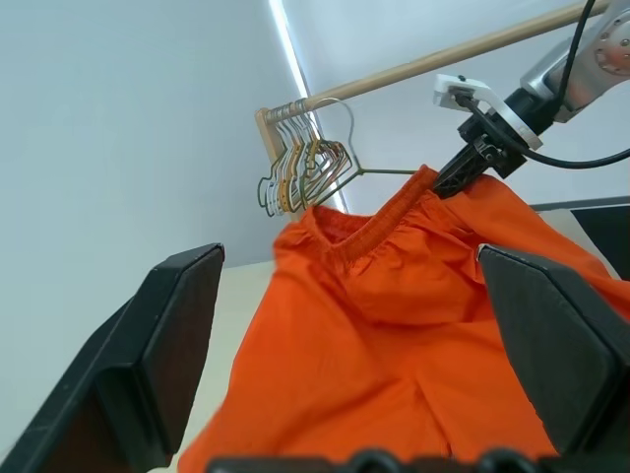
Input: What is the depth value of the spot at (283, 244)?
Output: Approximately 0.454 metres.
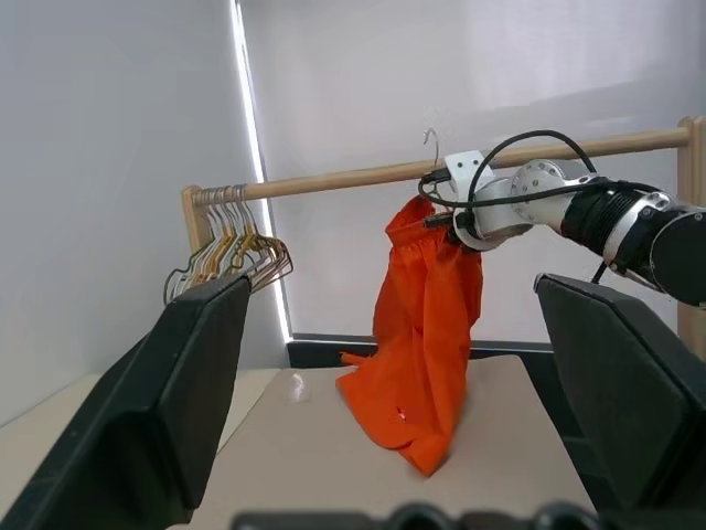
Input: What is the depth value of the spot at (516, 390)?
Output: Approximately 0.549 metres.
